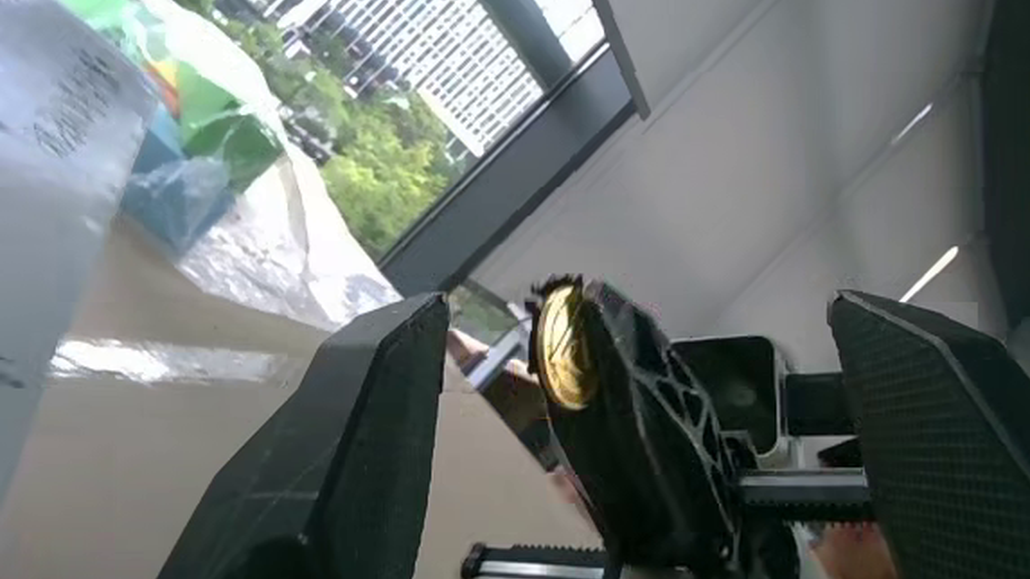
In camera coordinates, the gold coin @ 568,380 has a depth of 12.9cm.
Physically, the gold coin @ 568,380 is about 2.3cm in length.
